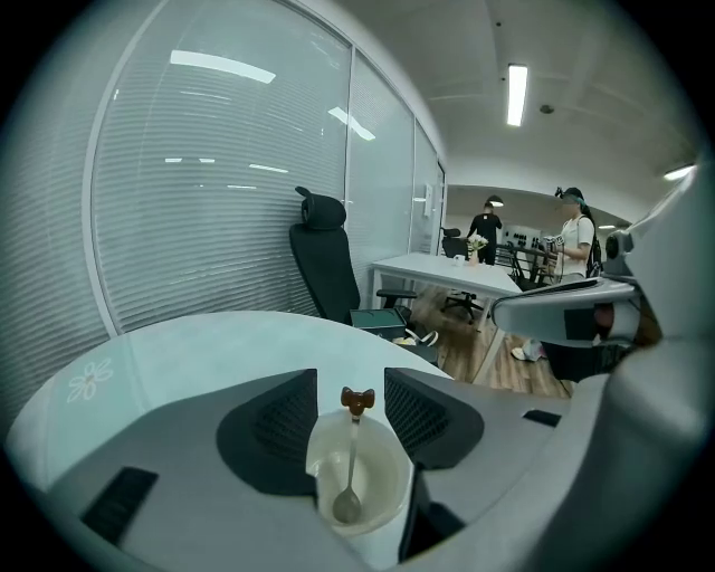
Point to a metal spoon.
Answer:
(354, 453)

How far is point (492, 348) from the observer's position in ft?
2.864

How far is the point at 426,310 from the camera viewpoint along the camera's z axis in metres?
2.252

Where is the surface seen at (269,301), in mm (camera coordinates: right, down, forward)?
(-379, 69, 708)

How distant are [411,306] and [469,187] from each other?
3.144 m

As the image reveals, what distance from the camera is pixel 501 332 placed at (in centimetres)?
82.7

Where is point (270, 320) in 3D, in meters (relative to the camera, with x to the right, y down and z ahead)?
(-0.238, 0.098, 0.448)

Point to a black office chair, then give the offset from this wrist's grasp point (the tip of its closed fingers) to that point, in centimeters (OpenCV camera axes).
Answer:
[325,263], offset (-12.7, -14.7, 57.5)

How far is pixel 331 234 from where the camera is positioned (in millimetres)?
776

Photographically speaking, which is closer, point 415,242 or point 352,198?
point 352,198

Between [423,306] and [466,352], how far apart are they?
3.241 ft

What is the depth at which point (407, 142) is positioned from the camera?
1377 millimetres

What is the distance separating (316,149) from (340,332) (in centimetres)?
84.8

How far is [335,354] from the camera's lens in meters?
0.343

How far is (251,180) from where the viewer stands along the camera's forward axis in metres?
0.519

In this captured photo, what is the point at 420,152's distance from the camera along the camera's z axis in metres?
1.704

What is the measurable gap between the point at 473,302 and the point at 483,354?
4.121ft

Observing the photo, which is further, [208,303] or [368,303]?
[368,303]

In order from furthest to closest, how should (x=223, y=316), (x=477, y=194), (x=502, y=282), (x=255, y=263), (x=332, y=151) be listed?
(x=477, y=194) → (x=502, y=282) → (x=332, y=151) → (x=255, y=263) → (x=223, y=316)

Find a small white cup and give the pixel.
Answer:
[385, 484]
